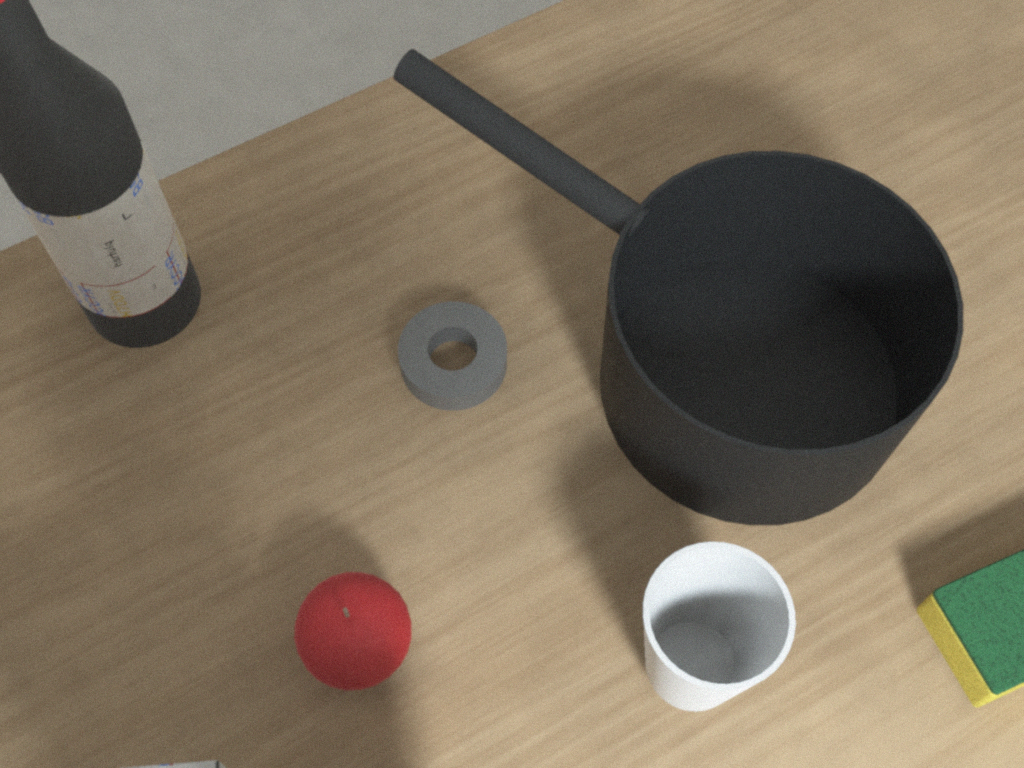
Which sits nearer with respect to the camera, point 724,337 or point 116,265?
point 116,265

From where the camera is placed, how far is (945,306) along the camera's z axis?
71.4 cm

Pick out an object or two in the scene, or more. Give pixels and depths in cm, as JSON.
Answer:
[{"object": "cup", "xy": [714, 624], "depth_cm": 71.9}, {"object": "pot", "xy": [750, 317], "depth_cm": 82.0}]

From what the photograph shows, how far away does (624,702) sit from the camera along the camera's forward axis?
0.708 metres

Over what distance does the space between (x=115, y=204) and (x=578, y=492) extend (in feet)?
1.051

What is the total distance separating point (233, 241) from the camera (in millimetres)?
849

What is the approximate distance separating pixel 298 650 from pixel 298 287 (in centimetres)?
26.2

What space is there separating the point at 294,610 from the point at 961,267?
49.7 cm

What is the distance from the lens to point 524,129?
733mm

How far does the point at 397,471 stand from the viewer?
77.2 centimetres

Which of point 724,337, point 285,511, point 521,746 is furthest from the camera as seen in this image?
point 724,337

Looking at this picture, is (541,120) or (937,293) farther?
(541,120)

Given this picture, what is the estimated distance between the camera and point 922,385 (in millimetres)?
736

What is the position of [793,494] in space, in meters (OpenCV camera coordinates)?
(0.161, 0.063, 0.709)

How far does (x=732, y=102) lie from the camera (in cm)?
90.7

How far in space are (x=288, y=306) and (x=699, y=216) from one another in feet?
0.909

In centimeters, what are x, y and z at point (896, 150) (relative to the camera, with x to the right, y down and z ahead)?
(27.6, -16.8, 88.8)

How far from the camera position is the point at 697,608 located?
2.327 feet
